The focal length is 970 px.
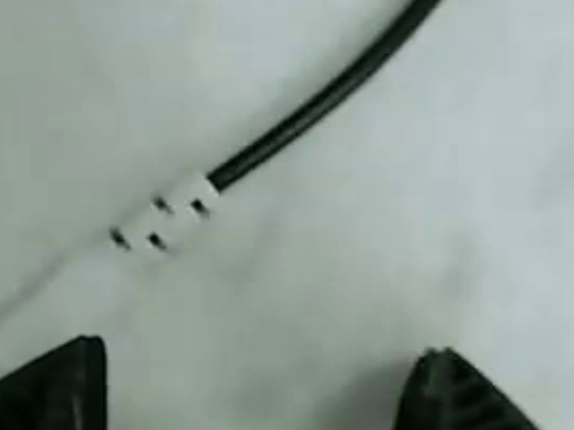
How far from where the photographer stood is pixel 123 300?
0.159 m

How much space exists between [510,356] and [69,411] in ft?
0.212

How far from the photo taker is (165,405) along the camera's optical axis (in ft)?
0.510

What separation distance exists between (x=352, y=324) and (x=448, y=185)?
2.5 centimetres

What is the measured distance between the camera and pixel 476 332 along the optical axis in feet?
0.480

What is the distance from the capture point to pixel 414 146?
15.1cm

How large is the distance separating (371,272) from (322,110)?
26 mm

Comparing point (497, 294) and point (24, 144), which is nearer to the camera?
point (497, 294)

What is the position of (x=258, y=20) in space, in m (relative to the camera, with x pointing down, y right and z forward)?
(-0.032, -0.005, 0.159)

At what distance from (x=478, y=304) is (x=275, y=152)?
0.125 ft

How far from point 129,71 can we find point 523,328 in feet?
0.245

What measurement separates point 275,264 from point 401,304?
2.0 cm

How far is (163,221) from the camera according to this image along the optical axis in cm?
16.0

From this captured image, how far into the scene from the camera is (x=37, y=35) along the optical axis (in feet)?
0.554

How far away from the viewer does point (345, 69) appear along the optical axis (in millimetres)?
154

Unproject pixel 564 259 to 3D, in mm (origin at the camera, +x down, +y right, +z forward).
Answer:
(6, 38, 145)

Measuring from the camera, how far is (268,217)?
0.155 meters

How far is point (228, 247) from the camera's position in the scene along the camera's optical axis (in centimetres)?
15.6

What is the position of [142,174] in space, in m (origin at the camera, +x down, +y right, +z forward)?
(-0.007, -0.024, 0.161)
